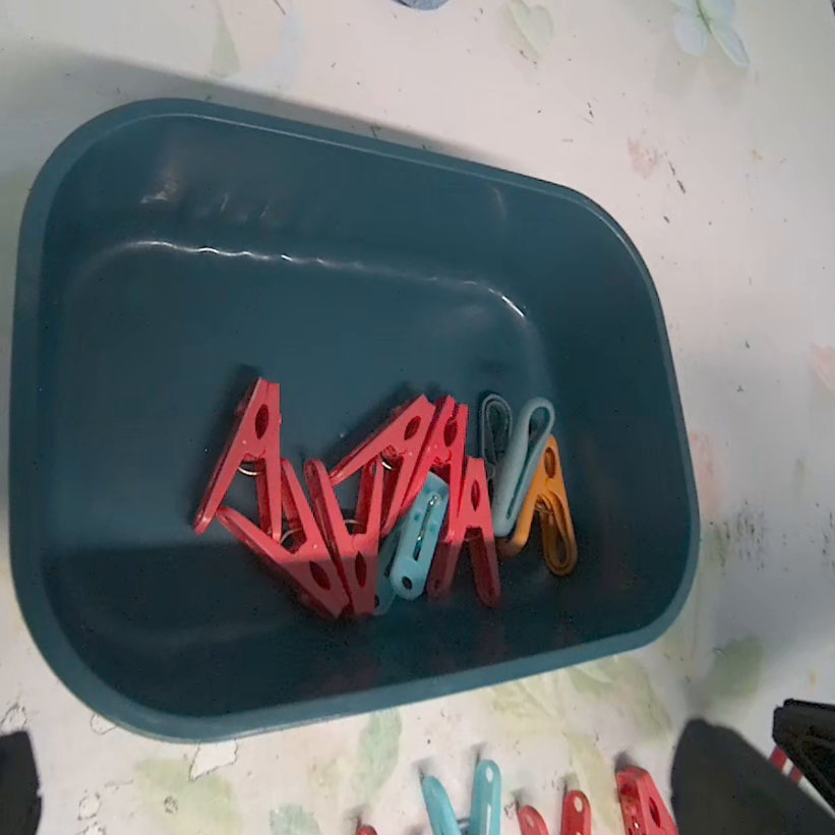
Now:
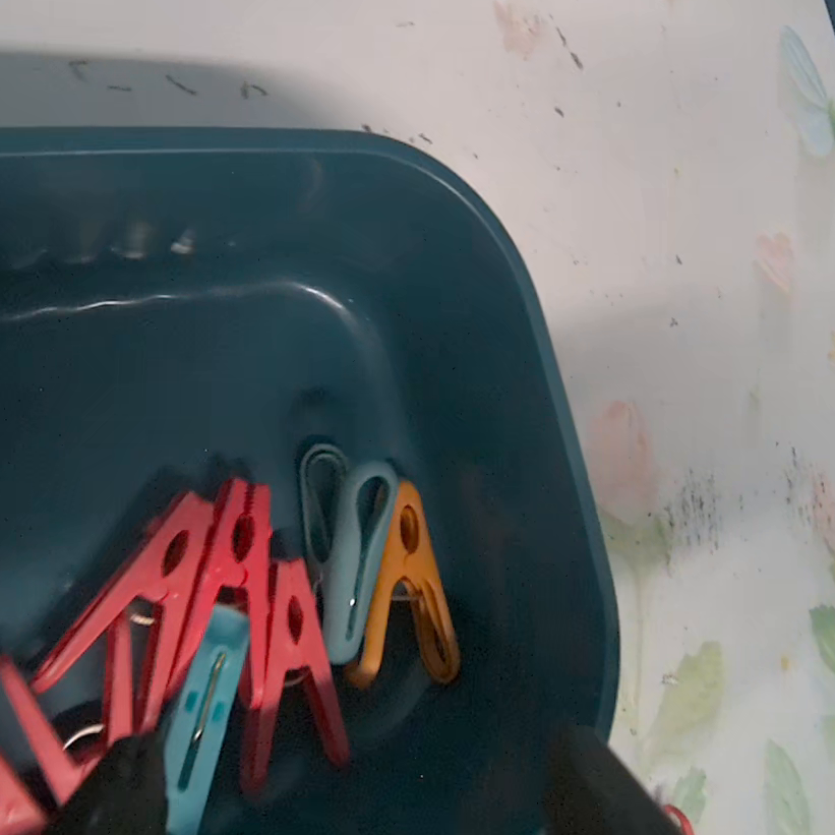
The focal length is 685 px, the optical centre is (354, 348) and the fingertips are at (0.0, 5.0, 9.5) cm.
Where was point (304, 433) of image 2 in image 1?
[483, 387]
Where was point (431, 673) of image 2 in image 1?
[551, 568]
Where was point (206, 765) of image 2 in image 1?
[426, 556]
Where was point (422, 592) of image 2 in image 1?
[553, 509]
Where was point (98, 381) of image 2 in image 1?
[371, 317]
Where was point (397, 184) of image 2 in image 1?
[568, 220]
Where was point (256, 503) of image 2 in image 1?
[459, 414]
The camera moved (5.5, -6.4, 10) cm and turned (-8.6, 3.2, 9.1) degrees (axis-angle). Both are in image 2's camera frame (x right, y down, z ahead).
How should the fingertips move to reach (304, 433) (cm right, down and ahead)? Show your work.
Same point in image 1: (483, 387)
Lens distortion: small
Without the rotation = (483, 387) rotated by (8.6, -3.2, -9.1) degrees = (441, 267)
Disparity in y = 267 - 433 = -166 px
Pixels from centre = 267 - 348 = -81 px
Depth = (focal length · move down - pixels from centre · move ahead) / disparity = (685 · (-6.4) - (-81) · 10) / (-166) = (-4384 - (-810)) / (-166) = -3574 / (-166) = 21.5 cm
Right of the camera ≈ -1.6 cm
Down from the camera ≈ 2.5 cm
Offset = (right, down, depth) - fingertips = (-1.6, 2.5, 21.5) - (0.0, 5.0, 9.5) = (-1.6, -2.5, 12.0) cm
Between the fingers? no
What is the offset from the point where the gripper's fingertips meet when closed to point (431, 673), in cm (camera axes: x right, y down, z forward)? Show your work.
Same point in image 1: (551, 568)
Lens distortion: small
Without the rotation = (551, 568) rotated by (8.6, -3.2, -9.1) degrees = (527, 428)
Disparity in y = 428 - 673 = -245 px
Pixels from centre = 428 - 348 = 80 px
Depth = (focal length · move down - pixels from centre · move ahead) / disparity = (685 · (-6.4) - 80 · 10) / (-245) = (-4384 - 800) / (-245) = -5184 / (-245) = 21.2 cm
Right of the camera ≈ 2.4 cm
Down from the camera ≈ 9.4 cm
Offset = (right, down, depth) - fingertips = (2.4, 9.4, 21.2) - (0.0, 5.0, 9.5) = (2.4, 4.4, 11.7) cm
Between the fingers? no
